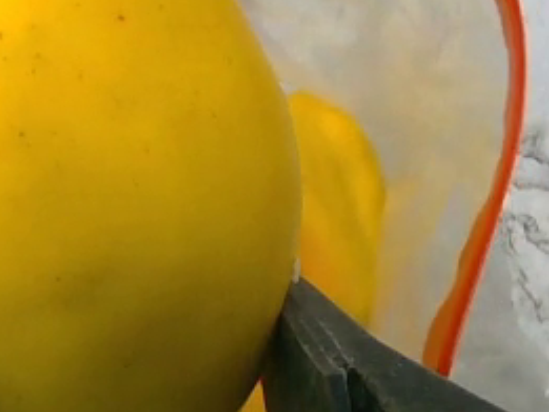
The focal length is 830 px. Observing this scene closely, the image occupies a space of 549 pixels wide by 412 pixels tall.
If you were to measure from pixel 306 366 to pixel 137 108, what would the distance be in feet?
0.126

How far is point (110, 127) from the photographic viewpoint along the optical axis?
0.301 ft

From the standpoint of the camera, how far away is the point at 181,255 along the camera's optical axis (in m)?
0.101

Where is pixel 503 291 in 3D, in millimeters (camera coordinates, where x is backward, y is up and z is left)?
(-356, -34, -91)

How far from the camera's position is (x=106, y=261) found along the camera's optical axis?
96mm

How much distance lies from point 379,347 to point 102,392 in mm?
36

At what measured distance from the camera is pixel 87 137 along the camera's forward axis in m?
0.090

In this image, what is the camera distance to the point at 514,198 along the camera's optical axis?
368 mm

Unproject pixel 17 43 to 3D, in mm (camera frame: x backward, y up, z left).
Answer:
(-86, 18, 27)

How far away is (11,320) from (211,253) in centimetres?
2.6

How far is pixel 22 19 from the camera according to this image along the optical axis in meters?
0.086

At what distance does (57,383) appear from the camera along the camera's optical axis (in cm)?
10.2

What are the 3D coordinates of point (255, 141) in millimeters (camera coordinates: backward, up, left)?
(-106, 8, 3)

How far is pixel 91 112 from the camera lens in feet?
0.296

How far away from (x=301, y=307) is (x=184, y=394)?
0.072 feet

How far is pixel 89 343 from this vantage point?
0.100 metres
